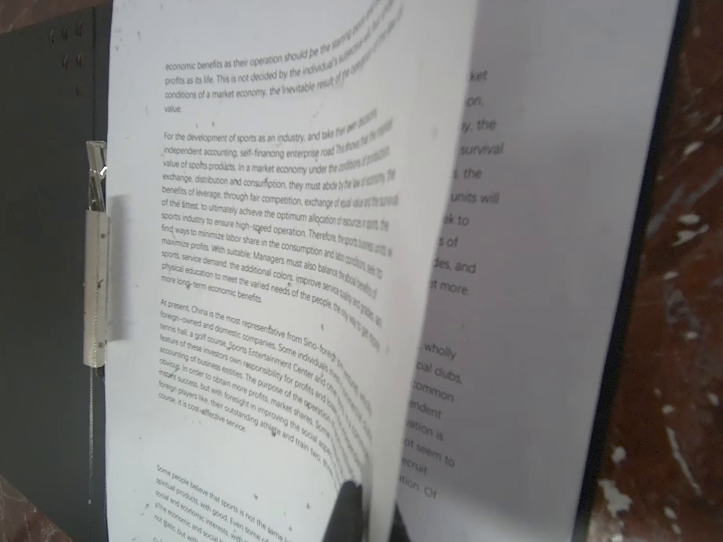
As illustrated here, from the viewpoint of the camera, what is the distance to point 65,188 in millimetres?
223

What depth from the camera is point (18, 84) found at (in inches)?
9.66

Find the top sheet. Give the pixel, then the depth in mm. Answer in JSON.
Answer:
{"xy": [273, 211], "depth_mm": 148}

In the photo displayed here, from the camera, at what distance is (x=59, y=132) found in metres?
0.22

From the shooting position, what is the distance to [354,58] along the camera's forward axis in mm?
129

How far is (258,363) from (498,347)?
96mm

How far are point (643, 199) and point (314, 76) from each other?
110mm

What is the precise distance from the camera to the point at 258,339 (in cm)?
15.4

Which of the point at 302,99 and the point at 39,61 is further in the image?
the point at 39,61

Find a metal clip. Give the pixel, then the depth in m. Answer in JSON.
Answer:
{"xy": [98, 285], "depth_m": 0.171}

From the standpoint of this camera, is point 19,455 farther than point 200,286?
Yes

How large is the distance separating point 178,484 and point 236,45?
0.625ft

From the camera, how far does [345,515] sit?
0.08m

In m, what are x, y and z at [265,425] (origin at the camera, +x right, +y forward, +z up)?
(-0.041, 0.154, -0.062)

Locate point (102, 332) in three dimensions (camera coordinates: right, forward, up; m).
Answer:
(-0.123, 0.174, -0.028)

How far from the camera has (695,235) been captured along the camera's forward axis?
9.2cm

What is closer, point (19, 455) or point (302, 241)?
point (302, 241)

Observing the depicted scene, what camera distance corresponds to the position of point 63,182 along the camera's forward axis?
0.22 meters

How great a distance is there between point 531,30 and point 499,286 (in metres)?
0.07
